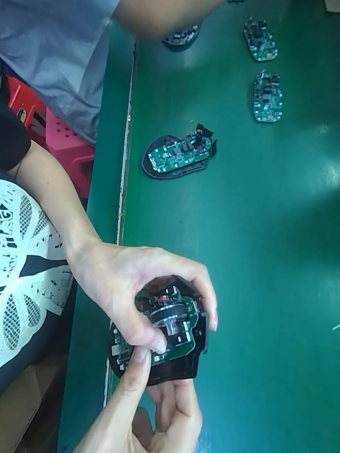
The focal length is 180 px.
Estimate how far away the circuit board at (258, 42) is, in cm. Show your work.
Endpoints: (250, 18), (268, 61)
Actual size: about 8.8 cm
Apparent size = sqrt((268 - 250)^2 + (61 - 18)^2) = 47 px
Distance = focal length * actual size / apparent size = 180 * 8.8 / 47 = 33.7 cm
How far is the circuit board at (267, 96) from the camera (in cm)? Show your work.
Endpoints: (265, 70), (265, 123)
Actual size: about 8.9 cm
Apparent size = 123 - 70 = 53 px
Distance = focal length * actual size / apparent size = 180 * 8.9 / 53 = 30.2 cm
